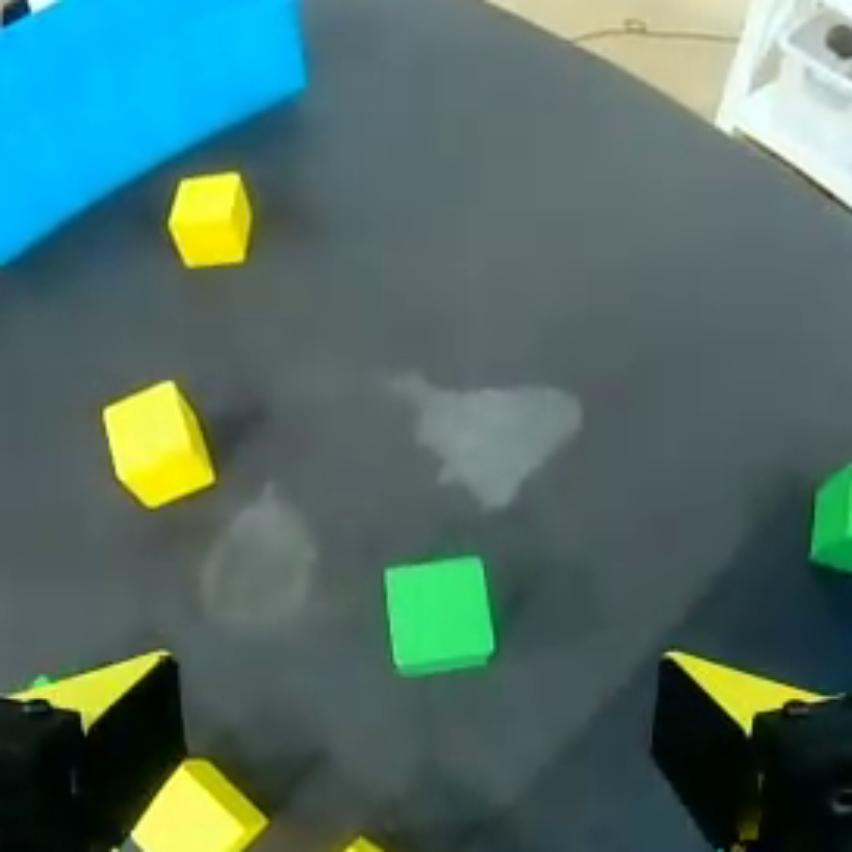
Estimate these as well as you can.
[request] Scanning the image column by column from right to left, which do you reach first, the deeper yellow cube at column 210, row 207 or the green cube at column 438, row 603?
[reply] The green cube.
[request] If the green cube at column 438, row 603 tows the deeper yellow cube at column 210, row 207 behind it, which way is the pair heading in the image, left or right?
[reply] Right.
